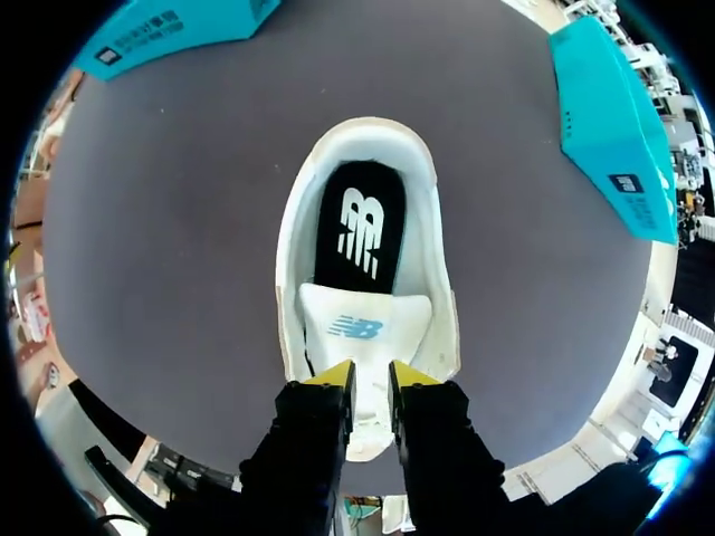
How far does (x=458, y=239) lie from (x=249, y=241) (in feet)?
0.624

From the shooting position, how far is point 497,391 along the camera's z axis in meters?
0.269

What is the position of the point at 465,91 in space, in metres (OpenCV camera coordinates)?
(0.098, -0.196, 0.179)

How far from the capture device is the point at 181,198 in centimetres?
16.2

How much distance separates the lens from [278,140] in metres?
0.168

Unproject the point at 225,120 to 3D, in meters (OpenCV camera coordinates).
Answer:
(-0.140, -0.146, 0.153)

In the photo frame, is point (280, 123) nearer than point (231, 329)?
Yes

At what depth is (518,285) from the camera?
23.5 centimetres

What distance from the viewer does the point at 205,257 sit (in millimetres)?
179

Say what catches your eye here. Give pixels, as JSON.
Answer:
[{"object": "black insole", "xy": [360, 229]}, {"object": "shoe", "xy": [363, 139]}, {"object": "white tongue", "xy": [365, 322]}]

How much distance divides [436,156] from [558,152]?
0.197m

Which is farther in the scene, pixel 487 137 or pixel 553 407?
pixel 553 407

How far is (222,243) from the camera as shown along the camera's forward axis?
0.180 meters

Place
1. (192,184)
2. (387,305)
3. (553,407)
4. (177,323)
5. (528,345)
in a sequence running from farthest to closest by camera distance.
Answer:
(553,407) → (528,345) → (177,323) → (192,184) → (387,305)

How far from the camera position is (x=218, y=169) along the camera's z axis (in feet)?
0.538

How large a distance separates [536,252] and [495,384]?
181 millimetres

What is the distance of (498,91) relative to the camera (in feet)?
0.598

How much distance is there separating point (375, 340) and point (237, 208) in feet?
0.530
